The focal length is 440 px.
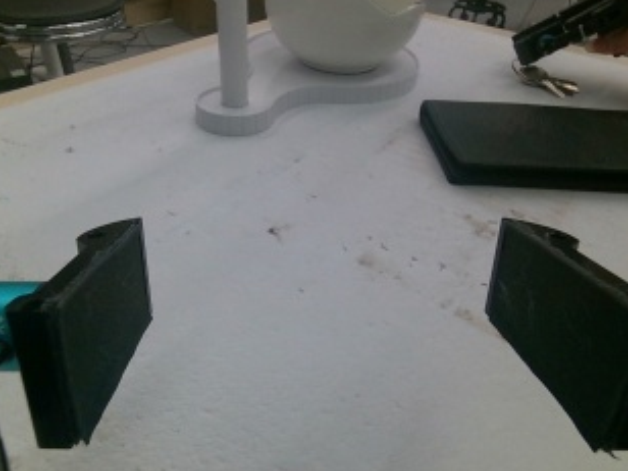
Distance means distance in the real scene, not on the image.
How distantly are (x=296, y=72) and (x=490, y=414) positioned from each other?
1.010 ft

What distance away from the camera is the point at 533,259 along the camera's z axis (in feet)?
0.310

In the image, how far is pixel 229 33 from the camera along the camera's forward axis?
29.1 cm

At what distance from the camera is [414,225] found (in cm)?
25.4

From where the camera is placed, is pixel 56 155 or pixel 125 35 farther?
pixel 125 35

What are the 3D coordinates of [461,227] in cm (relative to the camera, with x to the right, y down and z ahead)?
(8.3, -0.5, 25.7)

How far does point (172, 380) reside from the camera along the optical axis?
164 mm

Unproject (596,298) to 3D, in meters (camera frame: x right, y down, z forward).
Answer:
(0.047, 0.011, 0.078)

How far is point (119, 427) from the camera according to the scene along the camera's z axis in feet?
0.485

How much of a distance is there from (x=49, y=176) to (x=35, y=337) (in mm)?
235

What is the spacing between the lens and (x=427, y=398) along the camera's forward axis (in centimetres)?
17.1

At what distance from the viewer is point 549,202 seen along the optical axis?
0.285 m

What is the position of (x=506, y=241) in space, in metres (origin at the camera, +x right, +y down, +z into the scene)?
(0.044, 0.001, 0.105)

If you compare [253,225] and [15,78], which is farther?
[15,78]

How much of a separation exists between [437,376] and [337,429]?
48mm

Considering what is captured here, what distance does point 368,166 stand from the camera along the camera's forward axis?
0.299m

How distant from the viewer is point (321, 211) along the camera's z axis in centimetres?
25.6

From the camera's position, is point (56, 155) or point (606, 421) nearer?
point (606, 421)

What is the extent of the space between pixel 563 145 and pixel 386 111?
0.428 ft

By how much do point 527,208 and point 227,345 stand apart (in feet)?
0.659

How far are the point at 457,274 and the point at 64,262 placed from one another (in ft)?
0.635

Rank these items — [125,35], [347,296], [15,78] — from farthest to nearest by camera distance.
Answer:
[125,35] > [15,78] > [347,296]

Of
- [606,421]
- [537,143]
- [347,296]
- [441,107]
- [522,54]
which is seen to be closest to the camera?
[606,421]
